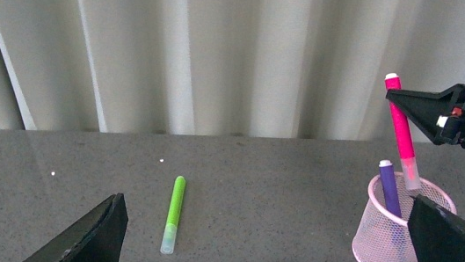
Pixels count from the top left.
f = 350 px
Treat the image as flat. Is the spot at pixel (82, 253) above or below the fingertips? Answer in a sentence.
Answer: The spot at pixel (82, 253) appears below the fingertips in the image.
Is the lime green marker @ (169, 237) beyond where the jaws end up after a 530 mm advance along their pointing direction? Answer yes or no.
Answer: No
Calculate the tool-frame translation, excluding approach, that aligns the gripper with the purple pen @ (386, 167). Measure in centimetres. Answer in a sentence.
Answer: In the end effector's frame, pointing the fingers straight at the purple pen @ (386, 167) calls for a shift of 16.5 cm right and 16.0 cm down.
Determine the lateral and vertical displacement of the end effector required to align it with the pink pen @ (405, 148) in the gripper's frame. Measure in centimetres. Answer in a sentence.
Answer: The in-plane displacement from the gripper axis to the pink pen @ (405, 148) amounts to 16.5 cm right and 11.8 cm down.
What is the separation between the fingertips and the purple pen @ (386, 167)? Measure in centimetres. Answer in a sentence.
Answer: From the end effector fingertips to the purple pen @ (386, 167) it is 33.7 cm.
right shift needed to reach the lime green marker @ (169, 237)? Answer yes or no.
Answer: No
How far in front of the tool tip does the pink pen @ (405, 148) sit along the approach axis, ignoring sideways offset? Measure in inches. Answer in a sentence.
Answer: In the pointing direction, the distance still to close between the jaws and the pink pen @ (405, 148) is 8.7 in.
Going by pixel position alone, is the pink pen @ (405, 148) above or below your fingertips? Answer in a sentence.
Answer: The pink pen @ (405, 148) appears above the fingertips in the image.
